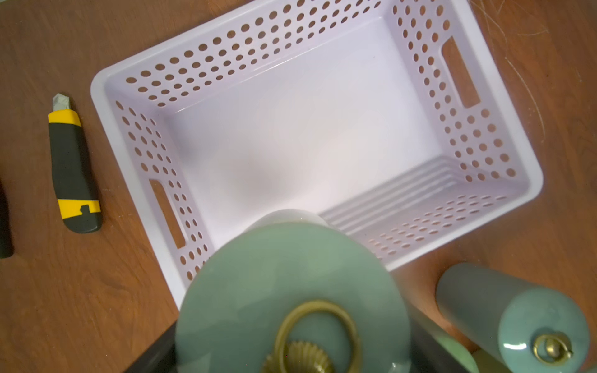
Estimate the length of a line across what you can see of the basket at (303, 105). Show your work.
True size ≈ 34.2 cm
Opposite edges: (138, 213), (493, 62)
Size in the image = √((493 − 138)² + (213 − 62)²) = 386 px
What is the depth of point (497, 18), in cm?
27.0
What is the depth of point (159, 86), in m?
0.219
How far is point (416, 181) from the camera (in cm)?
26.6
